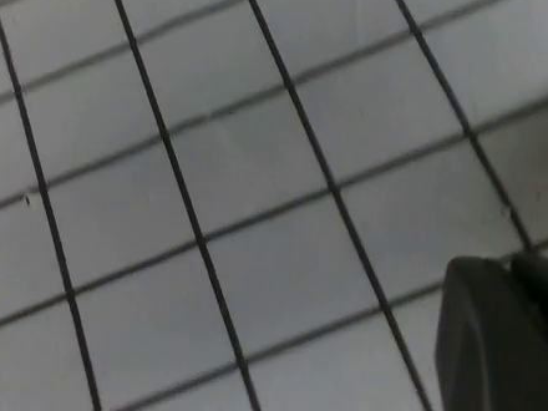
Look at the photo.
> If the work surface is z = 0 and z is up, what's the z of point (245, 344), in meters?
0.000
